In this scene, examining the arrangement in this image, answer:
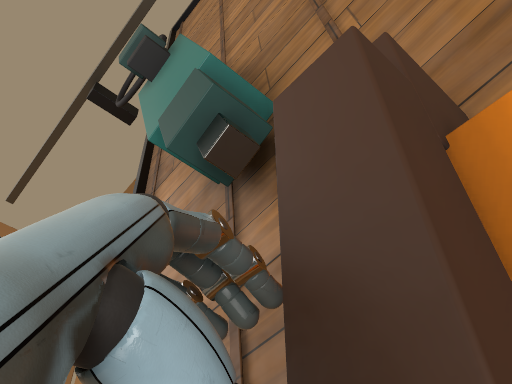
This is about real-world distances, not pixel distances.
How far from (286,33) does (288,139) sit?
1.923 ft

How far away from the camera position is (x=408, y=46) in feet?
1.49

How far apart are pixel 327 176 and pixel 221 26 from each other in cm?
104.8

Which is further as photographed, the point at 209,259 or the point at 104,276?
the point at 209,259

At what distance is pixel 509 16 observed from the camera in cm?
36.3

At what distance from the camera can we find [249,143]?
47.4cm

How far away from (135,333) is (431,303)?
7.1 centimetres

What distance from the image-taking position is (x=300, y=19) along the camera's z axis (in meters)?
0.73

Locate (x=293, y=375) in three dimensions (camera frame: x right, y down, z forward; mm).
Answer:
(11, 55, 136)

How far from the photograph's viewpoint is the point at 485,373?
94 mm

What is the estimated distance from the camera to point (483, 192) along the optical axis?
189mm

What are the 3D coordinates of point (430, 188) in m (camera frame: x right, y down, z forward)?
(0.056, -0.001, 0.146)

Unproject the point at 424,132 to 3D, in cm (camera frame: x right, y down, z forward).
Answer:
(7.2, -2.5, 19.2)

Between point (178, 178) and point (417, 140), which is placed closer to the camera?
point (417, 140)

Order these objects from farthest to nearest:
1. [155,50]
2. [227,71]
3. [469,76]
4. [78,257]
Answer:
1. [155,50]
2. [227,71]
3. [469,76]
4. [78,257]

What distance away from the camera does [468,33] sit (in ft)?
1.28

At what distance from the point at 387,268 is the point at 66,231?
85 mm

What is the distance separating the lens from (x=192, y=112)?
496mm

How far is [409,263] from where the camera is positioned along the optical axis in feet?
0.41

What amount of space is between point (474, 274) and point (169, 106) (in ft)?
1.70

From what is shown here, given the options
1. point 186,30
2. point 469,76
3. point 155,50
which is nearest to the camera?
point 469,76

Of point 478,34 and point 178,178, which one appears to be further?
point 178,178
